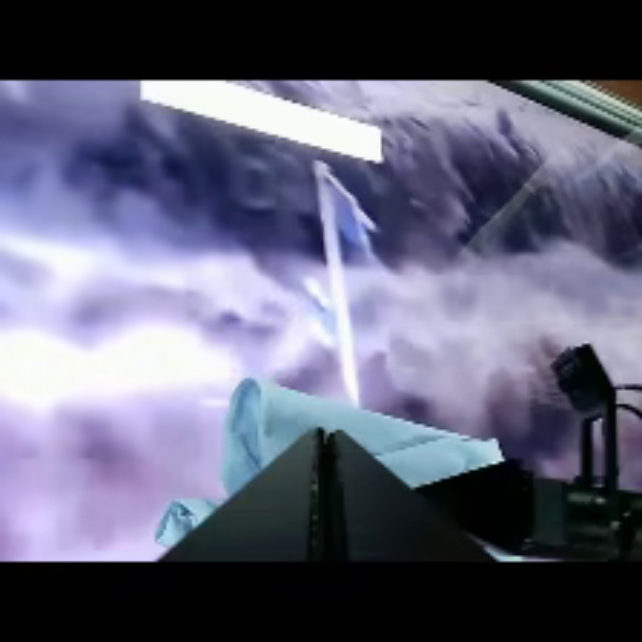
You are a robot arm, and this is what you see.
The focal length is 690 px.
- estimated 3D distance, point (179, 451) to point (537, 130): 76 centimetres
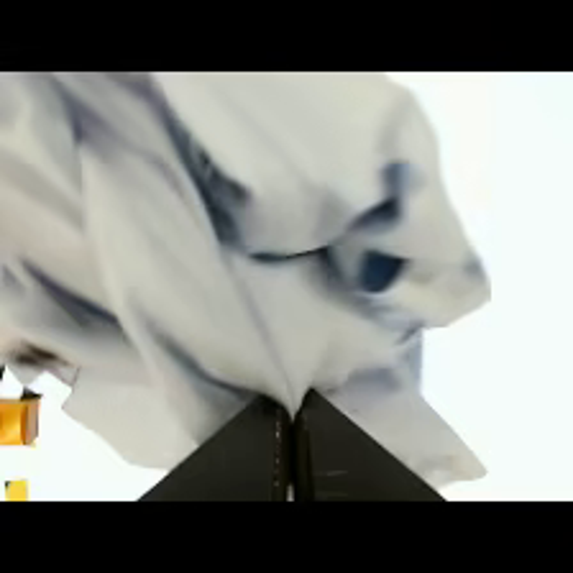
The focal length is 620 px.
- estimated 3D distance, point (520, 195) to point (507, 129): 3 centimetres
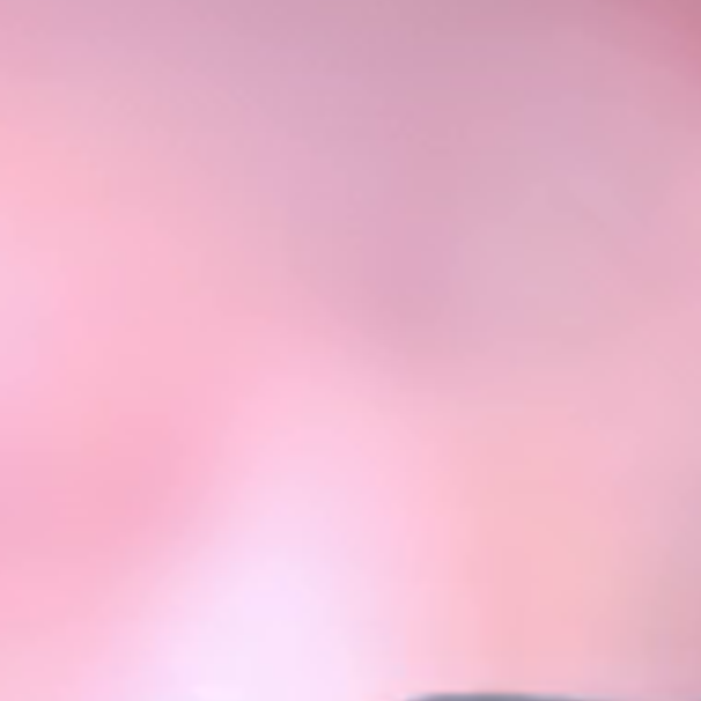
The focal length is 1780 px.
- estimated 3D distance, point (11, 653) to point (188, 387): 5 centimetres
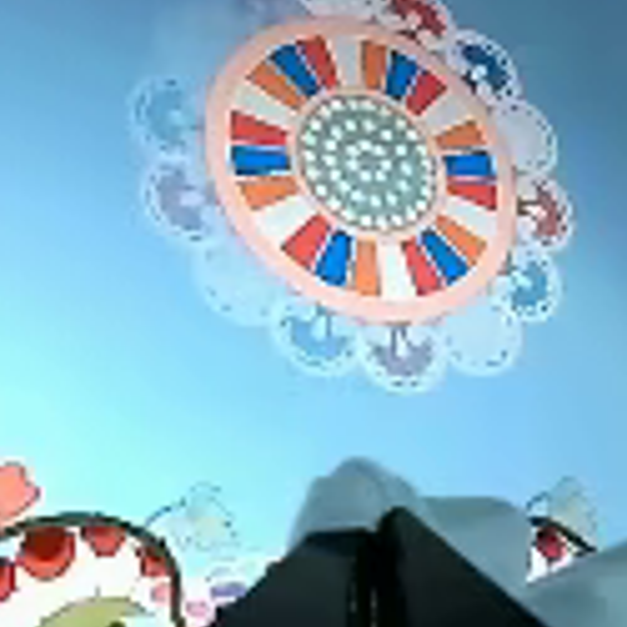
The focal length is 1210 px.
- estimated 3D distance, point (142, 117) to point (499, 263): 24 centimetres
